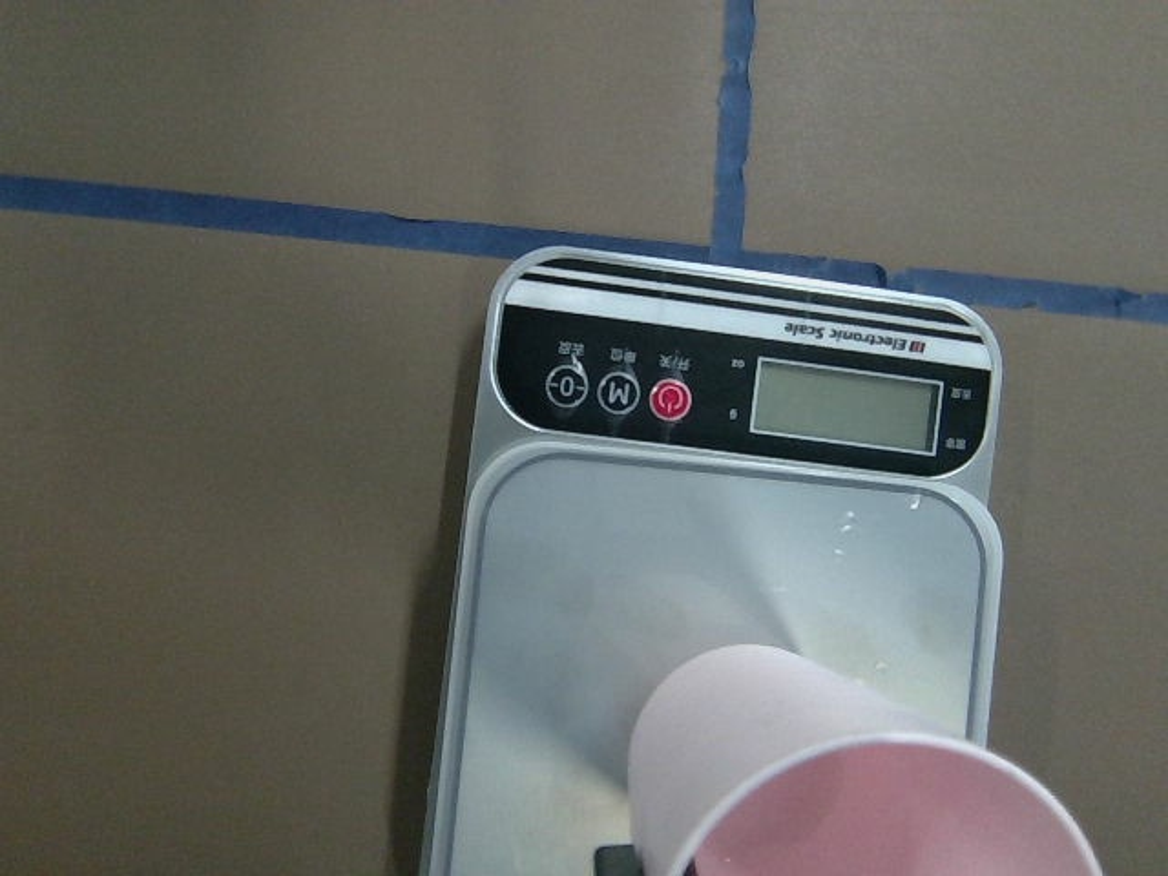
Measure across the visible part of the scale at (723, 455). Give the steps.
Physical size ≈ 14.4 cm
Edges: (460, 557), (994, 620)
Apparent size = sqrt((994 - 460)^2 + (620 - 557)^2) = 538 px
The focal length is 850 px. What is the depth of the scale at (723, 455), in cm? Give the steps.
Distance = focal length * physical size / apparent size = 850 * 14.4 / 538 = 22.8 cm
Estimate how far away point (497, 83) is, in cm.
25.5
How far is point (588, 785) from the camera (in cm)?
22.1
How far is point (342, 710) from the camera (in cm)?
25.0
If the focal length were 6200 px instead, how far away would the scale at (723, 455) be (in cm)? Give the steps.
Distance = focal length * physical size / apparent size = 6200 * 14.4 / 538 = 165.9 cm
